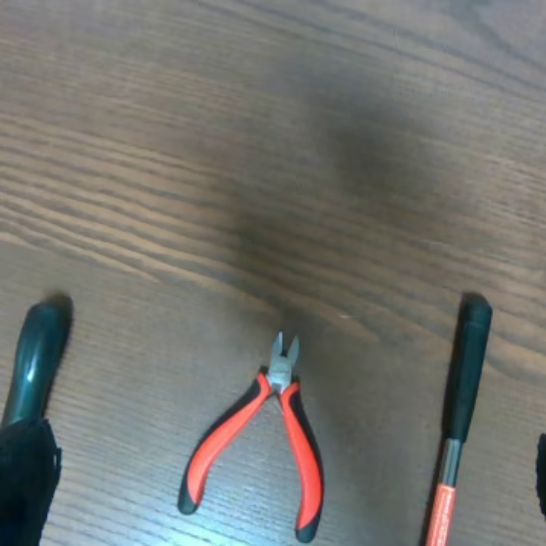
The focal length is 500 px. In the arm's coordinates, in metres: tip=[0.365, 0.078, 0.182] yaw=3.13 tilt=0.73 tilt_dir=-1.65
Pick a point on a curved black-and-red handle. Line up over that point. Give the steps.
Curved black-and-red handle: pixel (229, 426)
Where the gripper would land: (276, 426)
Error right in the image: about -0.025 m
Error up in the image: about 0.000 m
Image right, in the arm's axes = (cos(yaw), sin(yaw)) = (cos(3.13), sin(3.13)) = (-1.000, 0.012)
Image up, in the arm's axes = (-sin(yaw), cos(yaw)) = (-0.012, -1.000)
Move = error right * image right + error up * image up = -0.025 * (-1.000, 0.012) + 0.000 * (-0.012, -1.000) = (0.025, 0.000) m
Goal = tip + move = (0.365, 0.078) + (0.025, 0.000) = (0.390, 0.078) m
Distance to move = sqrt(0.025^2 + 0.000^2) = 0.025 m
Already lined up (within 0.02 m)? 0.025 >= 0.02, so no
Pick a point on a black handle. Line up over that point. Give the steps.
Black handle: pixel (473, 310)
Where the gripper would land: (276, 426)
Error right in the image: about 0.115 m
Error up in the image: about 0.066 m
Image right, in the arm's axes = (cos(yaw), sin(yaw)) = (cos(3.13), sin(3.13)) = (-1.000, 0.012)
Image up, in the arm's axes = (-sin(yaw), cos(yaw)) = (-0.012, -1.000)
Move = error right * image right + error up * image up = 0.115 * (-1.000, 0.012) + 0.066 * (-0.012, -1.000) = (-0.116, -0.065) m
Goal = tip + move = (0.365, 0.078) + (-0.116, -0.065) = (0.249, 0.013) m
Distance to move = sqrt((-0.116)^2 + (-0.065)^2) = 0.133 m
Already lined up (within 0.02 m)? 0.133 >= 0.02, so no
